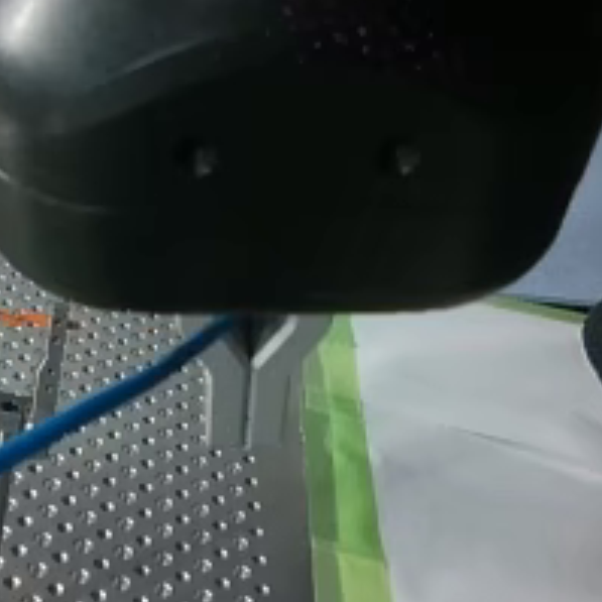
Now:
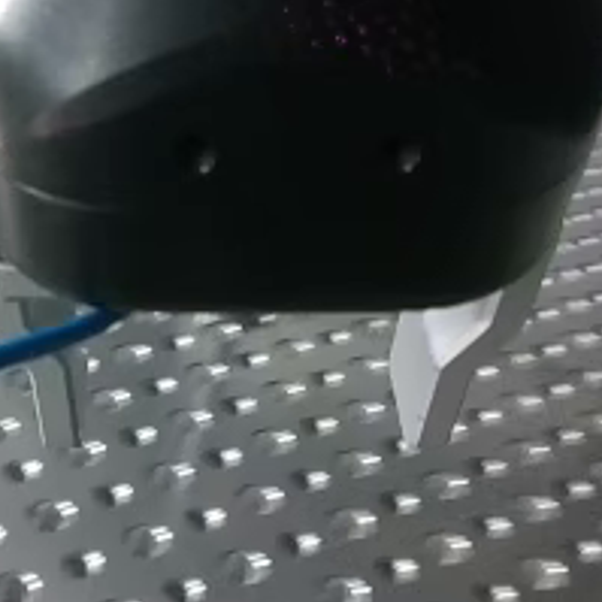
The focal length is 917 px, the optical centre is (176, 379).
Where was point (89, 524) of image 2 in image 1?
out of view
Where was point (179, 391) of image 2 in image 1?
out of view
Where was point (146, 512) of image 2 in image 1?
out of view
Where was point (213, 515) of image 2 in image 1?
out of view
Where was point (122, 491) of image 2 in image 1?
out of view
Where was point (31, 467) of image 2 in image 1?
out of view
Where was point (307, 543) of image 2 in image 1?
out of view
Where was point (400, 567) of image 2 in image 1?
out of view
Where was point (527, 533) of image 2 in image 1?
out of view
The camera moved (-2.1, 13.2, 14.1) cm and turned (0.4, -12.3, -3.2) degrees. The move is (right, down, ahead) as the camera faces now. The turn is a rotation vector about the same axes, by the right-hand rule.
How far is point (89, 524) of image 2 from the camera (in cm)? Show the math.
Match in image 1: out of view, so can't triangulate
Depth ~ 18.3 cm
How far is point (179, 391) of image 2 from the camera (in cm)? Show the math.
Match in image 1: out of view, so can't triangulate
Depth ~ 22.1 cm
